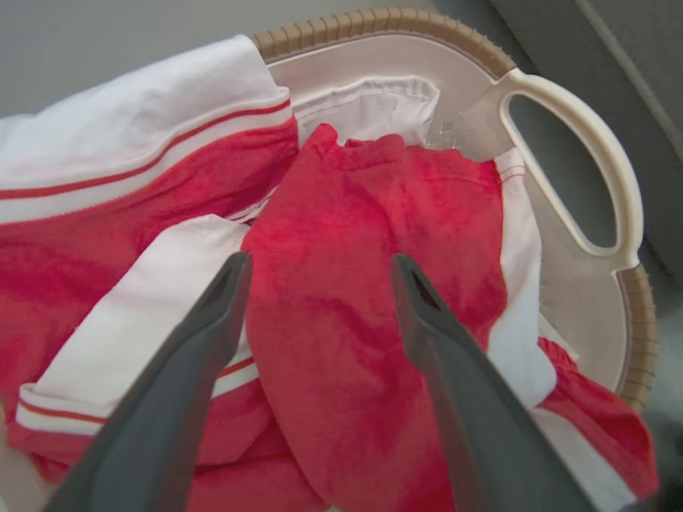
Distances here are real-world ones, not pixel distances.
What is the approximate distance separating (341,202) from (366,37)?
0.08 meters

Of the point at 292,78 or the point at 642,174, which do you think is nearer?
the point at 292,78

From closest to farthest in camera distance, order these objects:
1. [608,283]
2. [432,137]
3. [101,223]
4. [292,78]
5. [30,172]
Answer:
[30,172] < [101,223] < [292,78] < [608,283] < [432,137]

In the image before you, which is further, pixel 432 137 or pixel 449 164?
pixel 432 137

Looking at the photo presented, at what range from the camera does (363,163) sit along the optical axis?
0.20 metres

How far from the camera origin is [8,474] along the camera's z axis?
117mm

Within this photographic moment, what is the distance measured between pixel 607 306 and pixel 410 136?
139 millimetres

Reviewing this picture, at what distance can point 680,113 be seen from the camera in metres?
0.25

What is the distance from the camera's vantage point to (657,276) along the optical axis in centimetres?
38.8

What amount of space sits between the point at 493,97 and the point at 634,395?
0.16 m

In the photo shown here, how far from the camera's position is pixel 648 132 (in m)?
0.27

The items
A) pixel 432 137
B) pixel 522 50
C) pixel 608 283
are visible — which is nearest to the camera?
pixel 608 283

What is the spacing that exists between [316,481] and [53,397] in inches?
4.45

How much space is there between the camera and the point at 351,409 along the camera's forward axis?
15.8 cm

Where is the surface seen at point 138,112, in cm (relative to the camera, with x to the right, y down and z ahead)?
(-7.8, -5.5, 12.4)

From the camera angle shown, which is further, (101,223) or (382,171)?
(382,171)

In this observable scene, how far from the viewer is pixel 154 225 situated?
0.16m

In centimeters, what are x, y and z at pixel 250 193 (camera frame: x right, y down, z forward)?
(-5.0, -3.5, 18.6)

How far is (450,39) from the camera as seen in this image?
0.17 meters

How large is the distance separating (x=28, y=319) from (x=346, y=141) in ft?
0.61

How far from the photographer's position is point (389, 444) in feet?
0.49

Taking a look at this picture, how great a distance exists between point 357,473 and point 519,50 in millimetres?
408

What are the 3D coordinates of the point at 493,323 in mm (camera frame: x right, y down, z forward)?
(65, 29, 155)
